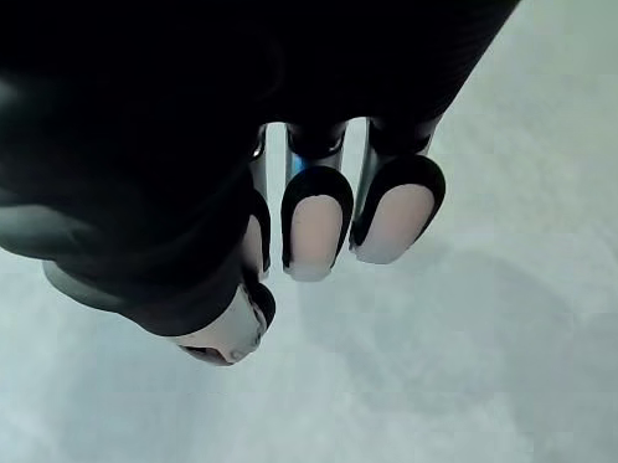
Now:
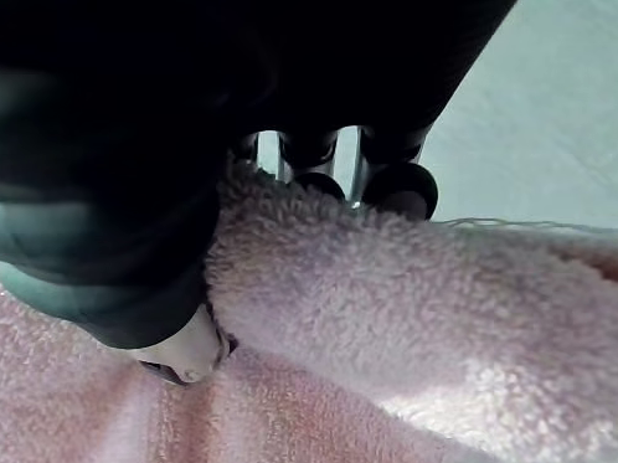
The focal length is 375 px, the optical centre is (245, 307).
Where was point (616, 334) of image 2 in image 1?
out of view
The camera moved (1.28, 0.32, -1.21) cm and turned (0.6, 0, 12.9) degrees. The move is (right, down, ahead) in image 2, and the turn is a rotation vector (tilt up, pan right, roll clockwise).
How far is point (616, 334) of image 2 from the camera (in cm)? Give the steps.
In image 1: out of view, so can't triangulate
Depth ≈ 10.0 cm
